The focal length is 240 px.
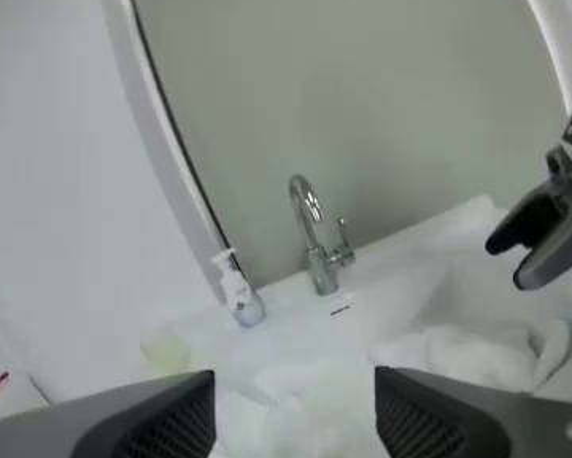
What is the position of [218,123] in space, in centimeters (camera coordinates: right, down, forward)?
(-18.0, -28.5, 61.4)

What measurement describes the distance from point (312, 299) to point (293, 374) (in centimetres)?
16.2

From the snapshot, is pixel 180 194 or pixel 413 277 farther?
pixel 180 194

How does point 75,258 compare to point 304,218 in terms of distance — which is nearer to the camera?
point 304,218

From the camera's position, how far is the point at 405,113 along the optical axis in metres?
0.614

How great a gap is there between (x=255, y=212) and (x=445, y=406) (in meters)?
0.637

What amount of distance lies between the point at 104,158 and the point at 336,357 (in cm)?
67.0

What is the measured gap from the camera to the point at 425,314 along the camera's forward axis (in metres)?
0.444

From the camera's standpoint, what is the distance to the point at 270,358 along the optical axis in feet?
1.375

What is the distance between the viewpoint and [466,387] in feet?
0.165

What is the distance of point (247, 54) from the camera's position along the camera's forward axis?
582 millimetres

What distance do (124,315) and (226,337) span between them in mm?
320

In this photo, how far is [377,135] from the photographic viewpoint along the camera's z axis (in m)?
0.626

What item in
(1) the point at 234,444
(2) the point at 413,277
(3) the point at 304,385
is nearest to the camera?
(1) the point at 234,444

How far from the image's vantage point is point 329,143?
0.629 meters

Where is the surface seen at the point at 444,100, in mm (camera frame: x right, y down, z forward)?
(469, -400, 606)

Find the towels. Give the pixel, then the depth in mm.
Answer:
[293,439], 290 mm

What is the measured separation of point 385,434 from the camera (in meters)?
0.067
